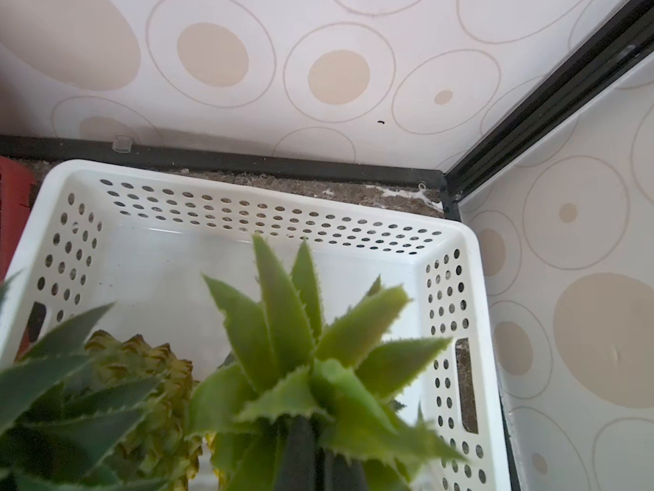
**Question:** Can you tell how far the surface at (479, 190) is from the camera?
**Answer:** Estimated at 43.8 cm.

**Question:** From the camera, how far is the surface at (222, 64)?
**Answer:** Looks like 27.9 cm.

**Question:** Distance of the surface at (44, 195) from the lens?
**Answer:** The surface at (44, 195) sits about 21.3 cm away.

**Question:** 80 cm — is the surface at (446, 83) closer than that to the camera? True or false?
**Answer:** true

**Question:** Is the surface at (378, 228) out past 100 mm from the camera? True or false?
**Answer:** true

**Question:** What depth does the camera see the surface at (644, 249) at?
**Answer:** 26.6 cm or so.

